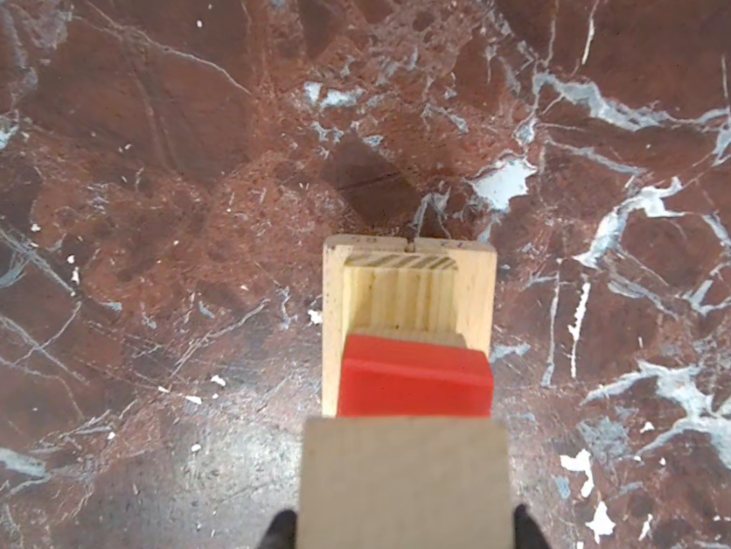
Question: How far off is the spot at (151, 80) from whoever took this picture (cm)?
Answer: It's roughly 19.8 centimetres from the lens.

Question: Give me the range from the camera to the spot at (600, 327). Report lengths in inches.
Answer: That's 8.2 inches.

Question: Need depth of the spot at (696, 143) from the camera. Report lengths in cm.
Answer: The spot at (696, 143) sits about 19.2 centimetres away.

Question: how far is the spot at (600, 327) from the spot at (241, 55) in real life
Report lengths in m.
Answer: Just about 0.152 metres.

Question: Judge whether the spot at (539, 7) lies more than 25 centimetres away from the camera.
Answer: No

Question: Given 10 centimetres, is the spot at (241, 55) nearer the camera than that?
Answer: No

